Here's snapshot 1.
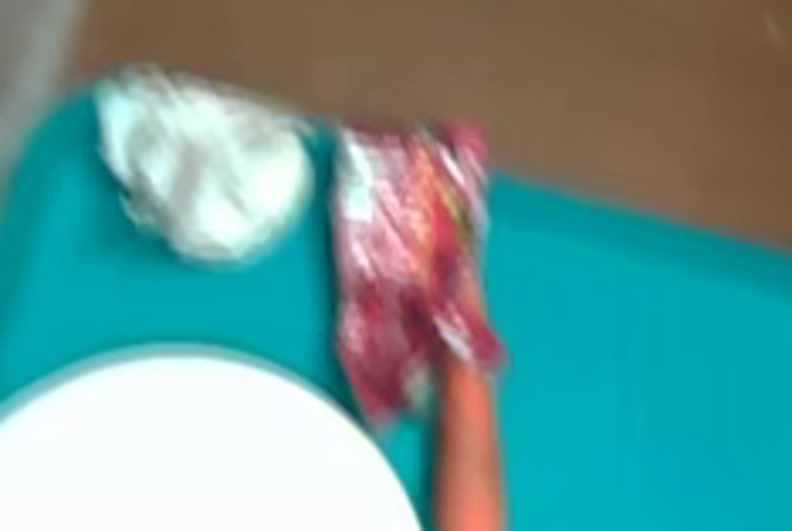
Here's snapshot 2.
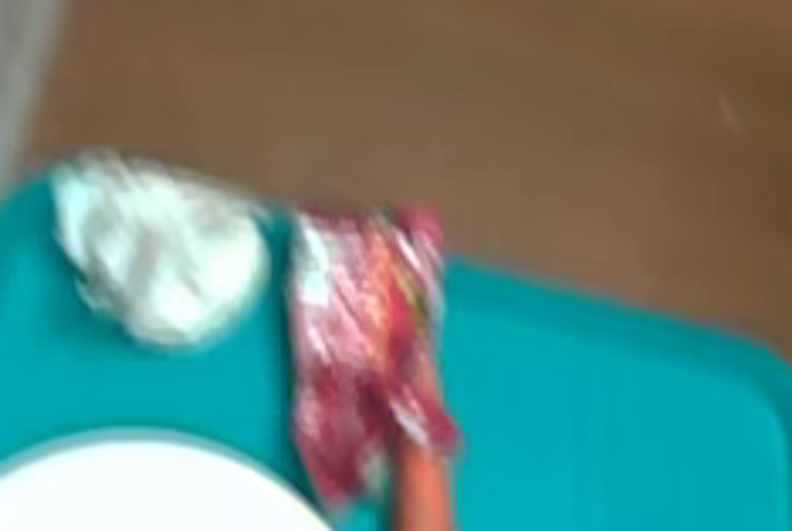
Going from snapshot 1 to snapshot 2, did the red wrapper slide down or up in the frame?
down
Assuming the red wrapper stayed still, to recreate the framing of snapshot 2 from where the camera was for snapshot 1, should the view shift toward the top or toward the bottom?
toward the top
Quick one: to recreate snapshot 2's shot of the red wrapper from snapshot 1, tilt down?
no
